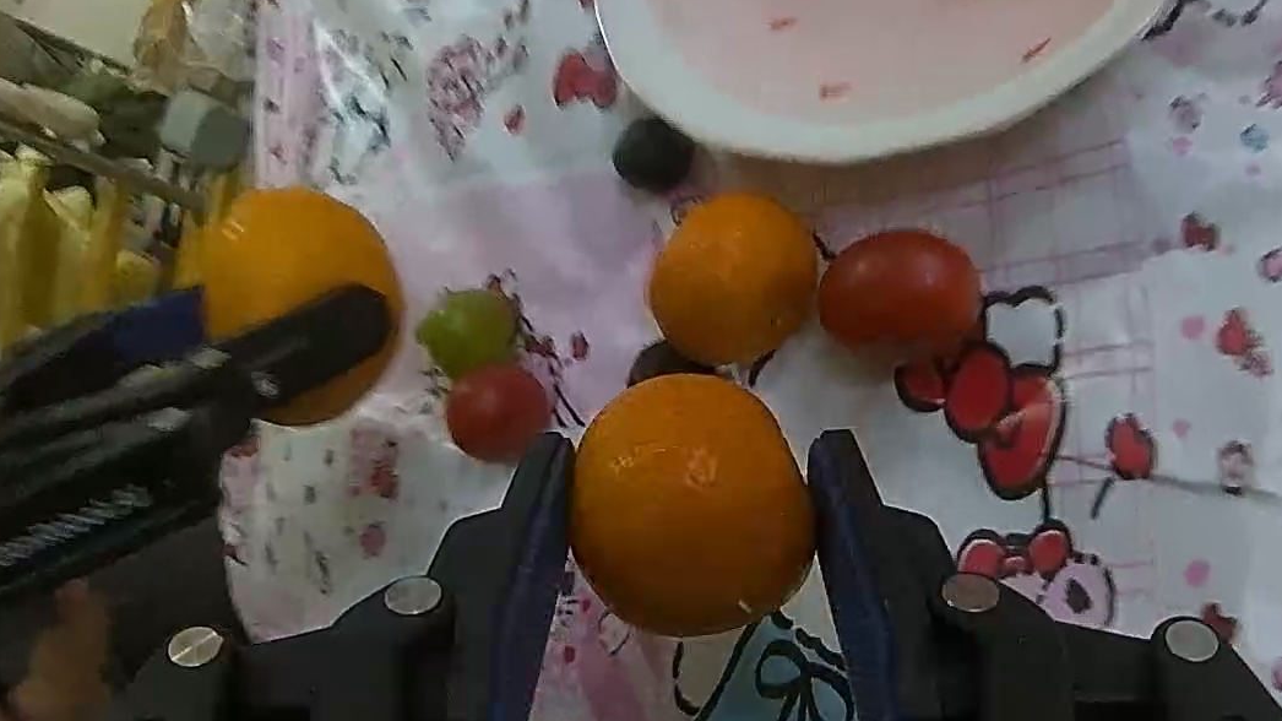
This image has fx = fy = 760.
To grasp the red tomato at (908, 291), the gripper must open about 0.04 m.
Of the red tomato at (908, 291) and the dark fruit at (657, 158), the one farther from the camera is the dark fruit.
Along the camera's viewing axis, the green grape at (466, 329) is 0.23 m out.
